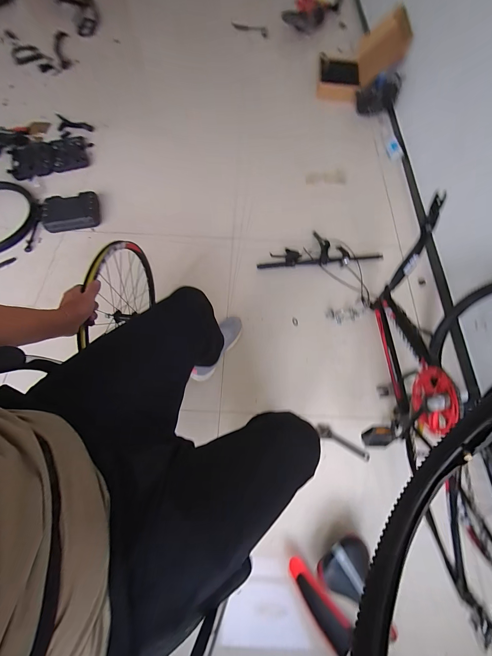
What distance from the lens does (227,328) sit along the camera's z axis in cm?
103.2

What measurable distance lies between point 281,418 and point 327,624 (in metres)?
0.628

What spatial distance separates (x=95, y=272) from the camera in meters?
0.667

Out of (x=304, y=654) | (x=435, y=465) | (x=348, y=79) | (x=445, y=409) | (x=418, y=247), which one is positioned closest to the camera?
(x=435, y=465)

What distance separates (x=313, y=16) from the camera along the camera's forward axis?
155.7 cm

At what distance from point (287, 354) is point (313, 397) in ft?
0.604

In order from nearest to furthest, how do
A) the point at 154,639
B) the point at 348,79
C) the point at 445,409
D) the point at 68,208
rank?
the point at 154,639
the point at 445,409
the point at 68,208
the point at 348,79

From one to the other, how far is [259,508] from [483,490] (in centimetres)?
79.4

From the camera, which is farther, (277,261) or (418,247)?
(277,261)

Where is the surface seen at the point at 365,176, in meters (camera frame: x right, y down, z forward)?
(0.612, -0.776, 1.429)

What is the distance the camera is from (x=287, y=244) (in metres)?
1.209

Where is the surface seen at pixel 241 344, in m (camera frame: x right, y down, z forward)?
(-0.018, 0.064, 1.082)

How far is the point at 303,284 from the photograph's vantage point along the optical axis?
3.828 ft

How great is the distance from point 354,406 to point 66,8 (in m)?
2.732

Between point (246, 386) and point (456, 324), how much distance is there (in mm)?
780

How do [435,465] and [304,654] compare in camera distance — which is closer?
[435,465]

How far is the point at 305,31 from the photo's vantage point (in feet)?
5.454

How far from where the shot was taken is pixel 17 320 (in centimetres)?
49.6

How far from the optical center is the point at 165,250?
125.6 centimetres

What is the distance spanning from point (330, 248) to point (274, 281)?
0.277m

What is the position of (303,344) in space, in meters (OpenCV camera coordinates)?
(0.222, 0.064, 1.083)

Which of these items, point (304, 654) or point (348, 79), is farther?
point (304, 654)

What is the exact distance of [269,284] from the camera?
3.886 ft
